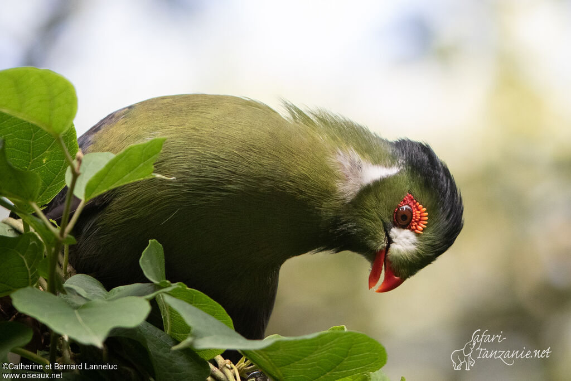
**is the bird at pixel (262, 199) further away than 500 mm from cam**
no

**is the spot at (276, 129) further away than 630 mm from cam**
no

**is the spot at (400, 254) further away than 800 mm from cam**
no

**is the spot at (290, 145) further away than 240 mm from cam**
yes

**is the spot at (255, 276) further away than 700 mm from cam**
no

**What distance separates the bird at pixel (262, 199) from the spot at (290, 145)?**
Around 27 mm, point to point.

**The spot at (400, 254) from the spot at (276, 129), distance?**
Roughly 78 mm.

